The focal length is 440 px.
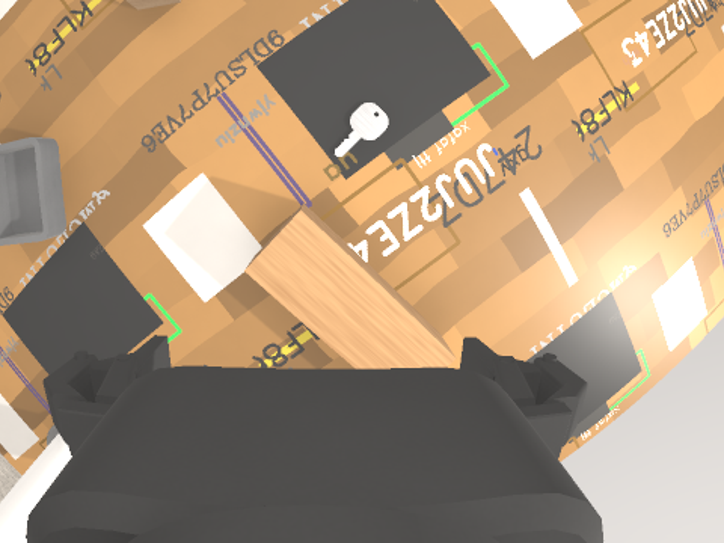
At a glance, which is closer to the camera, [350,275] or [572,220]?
[350,275]

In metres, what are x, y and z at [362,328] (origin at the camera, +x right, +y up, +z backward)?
(0.001, -0.043, -0.332)

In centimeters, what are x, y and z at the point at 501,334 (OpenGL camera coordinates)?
(13.3, -5.9, -40.3)

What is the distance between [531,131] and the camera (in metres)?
0.36

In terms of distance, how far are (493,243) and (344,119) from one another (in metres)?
0.17

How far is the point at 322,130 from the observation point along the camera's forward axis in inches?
13.55

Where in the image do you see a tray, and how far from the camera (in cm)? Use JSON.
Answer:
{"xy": [21, 192], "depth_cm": 32.4}

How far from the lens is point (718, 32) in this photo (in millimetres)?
346

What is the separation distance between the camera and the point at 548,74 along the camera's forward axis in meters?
0.35

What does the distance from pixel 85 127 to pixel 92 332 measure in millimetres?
195

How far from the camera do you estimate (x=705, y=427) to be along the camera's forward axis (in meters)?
0.50

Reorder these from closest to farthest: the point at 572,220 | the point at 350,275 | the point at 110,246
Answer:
the point at 350,275 → the point at 110,246 → the point at 572,220

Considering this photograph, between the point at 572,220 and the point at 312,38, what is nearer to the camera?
the point at 312,38

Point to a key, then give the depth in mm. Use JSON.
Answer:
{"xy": [364, 125], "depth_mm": 343}

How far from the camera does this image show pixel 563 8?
0.33m

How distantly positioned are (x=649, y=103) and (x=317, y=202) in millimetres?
349

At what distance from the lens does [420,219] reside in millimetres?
369

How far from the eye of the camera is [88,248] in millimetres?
348

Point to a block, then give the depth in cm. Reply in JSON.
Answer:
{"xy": [344, 299], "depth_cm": 32.5}

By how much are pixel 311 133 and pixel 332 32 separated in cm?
8.8
